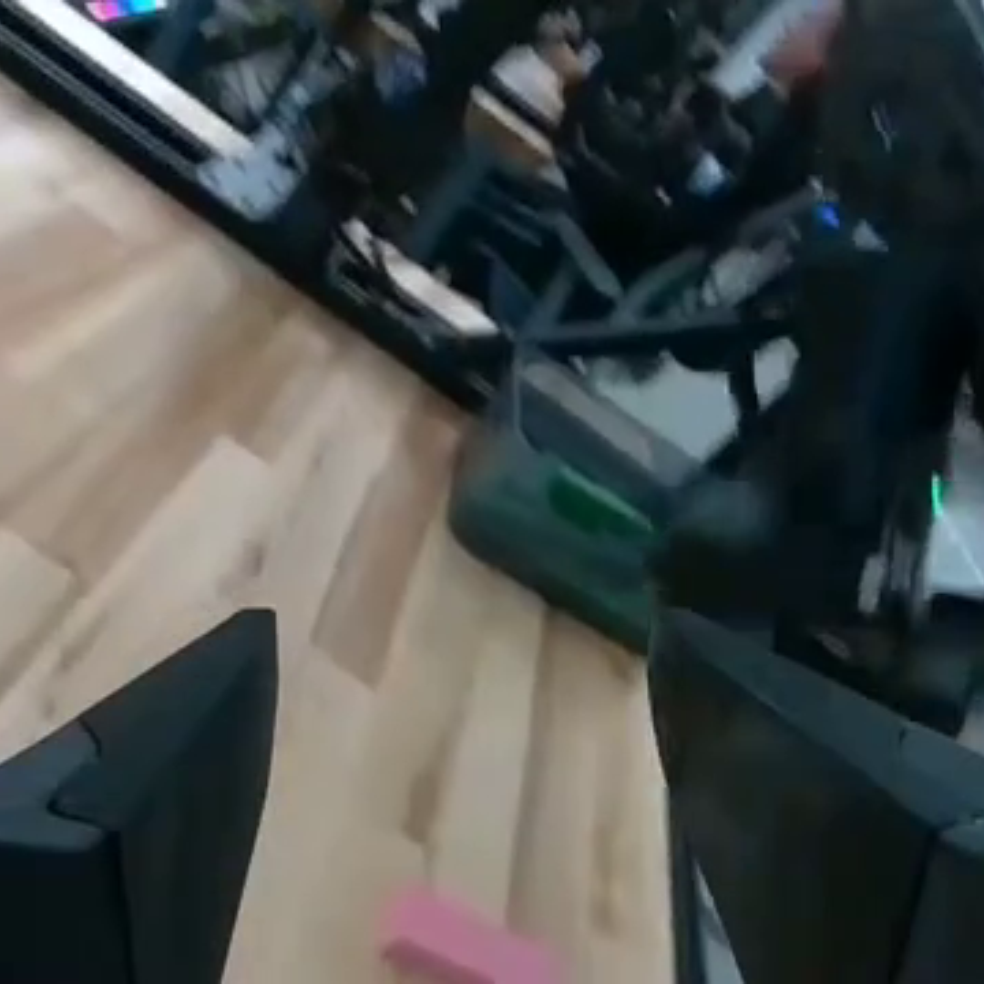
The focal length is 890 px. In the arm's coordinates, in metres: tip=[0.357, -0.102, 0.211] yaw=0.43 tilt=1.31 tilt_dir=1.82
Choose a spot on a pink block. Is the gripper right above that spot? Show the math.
Pink block: at (444, 941)
Where the gripper would land: below the image
Gap right in the image ≈ 0.153 m
Gap up in the image ≈ 0.088 m
Image right, in the arm's axes = (cos(yaw), sin(yaw)) = (cos(0.43), sin(0.43)) = (0.909, 0.417)
Image up, in the arm's axes = (-sin(yaw), cos(yaw)) = (-0.417, 0.909)
Move = gap right × image right + gap up × image up = 0.153 × (0.909, 0.417) + 0.088 × (-0.417, 0.909) = (0.102, 0.144) m
New position = tip + move = (0.357, -0.102) + (0.102, 0.144) = (0.459, 0.042) m
Distance to move = √(0.102² + 0.144²) = 0.176 m
Lined up (within 0.02 m)? 0.176 ≥ 0.02, so no
